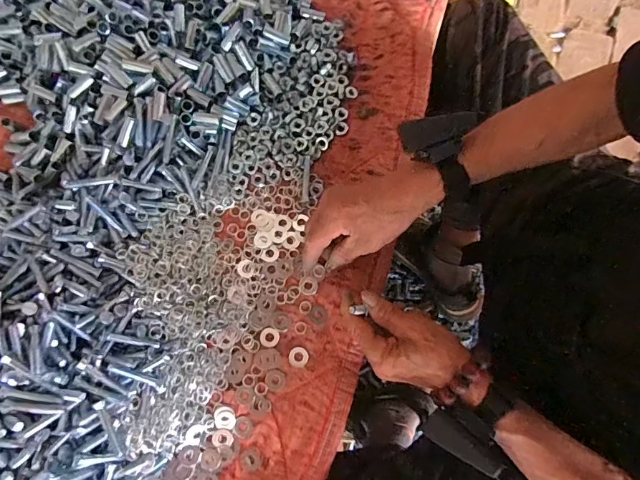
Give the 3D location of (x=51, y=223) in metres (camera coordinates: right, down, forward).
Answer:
(-0.290, -0.017, 0.462)

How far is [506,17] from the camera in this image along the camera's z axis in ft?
1.788

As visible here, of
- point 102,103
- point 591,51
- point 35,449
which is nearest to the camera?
point 35,449

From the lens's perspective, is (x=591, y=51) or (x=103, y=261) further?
(x=591, y=51)

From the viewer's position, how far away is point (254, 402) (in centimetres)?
45.6

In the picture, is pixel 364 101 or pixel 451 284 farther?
pixel 451 284

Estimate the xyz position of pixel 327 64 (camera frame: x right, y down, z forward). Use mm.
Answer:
(9, -215, 523)

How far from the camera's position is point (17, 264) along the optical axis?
0.458 meters

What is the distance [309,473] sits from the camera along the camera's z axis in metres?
0.430

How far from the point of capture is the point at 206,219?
1.624 ft

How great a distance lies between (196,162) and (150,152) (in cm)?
5.1

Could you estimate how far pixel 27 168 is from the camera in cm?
48.6

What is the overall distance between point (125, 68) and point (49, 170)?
14.3 cm

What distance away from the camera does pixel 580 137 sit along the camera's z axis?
39.7cm

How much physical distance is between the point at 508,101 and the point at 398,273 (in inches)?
16.35

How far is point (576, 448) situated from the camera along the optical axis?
37.3 cm

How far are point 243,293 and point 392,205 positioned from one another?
19.3cm

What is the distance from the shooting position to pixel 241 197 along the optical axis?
502 millimetres

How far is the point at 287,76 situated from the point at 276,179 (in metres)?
0.127

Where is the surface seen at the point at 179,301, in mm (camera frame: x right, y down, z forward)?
(-152, 67, 462)

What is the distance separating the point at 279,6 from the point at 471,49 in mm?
250

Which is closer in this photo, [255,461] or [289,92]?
[255,461]

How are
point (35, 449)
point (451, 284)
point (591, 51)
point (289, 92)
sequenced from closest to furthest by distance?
point (35, 449)
point (289, 92)
point (451, 284)
point (591, 51)
